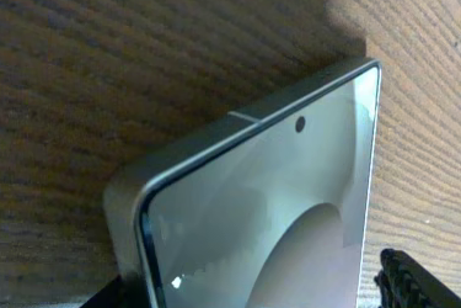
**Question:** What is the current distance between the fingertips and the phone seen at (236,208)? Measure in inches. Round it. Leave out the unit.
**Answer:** 1

